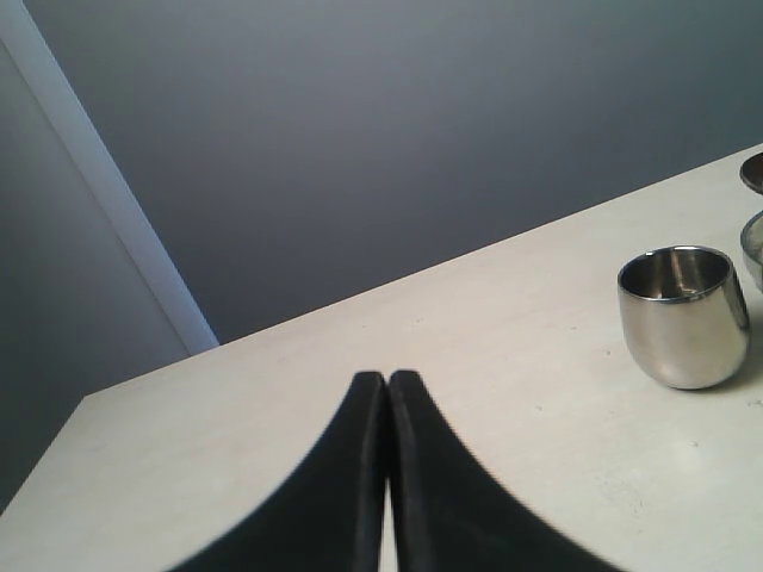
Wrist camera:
Compute the depth of the small steel cup in camera coordinates. (in inches) Number only.
Answer: 14.7
I need the length of the small steel cup. (in inches) Number only.
Answer: 4.1
